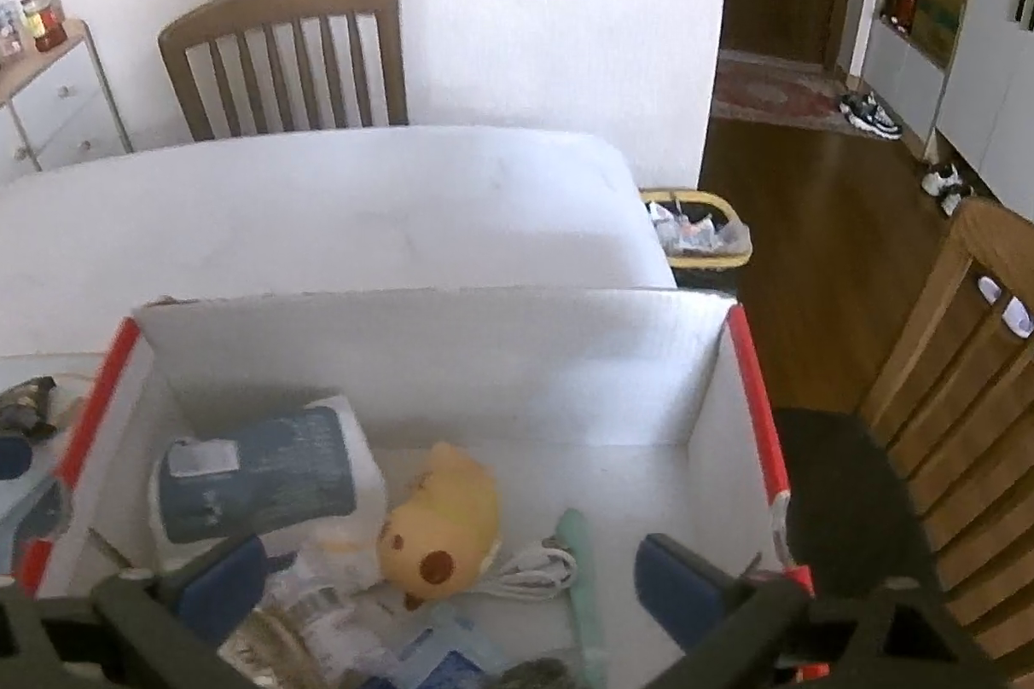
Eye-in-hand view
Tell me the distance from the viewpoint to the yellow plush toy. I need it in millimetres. about 248 millimeters
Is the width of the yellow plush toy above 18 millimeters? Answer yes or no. yes
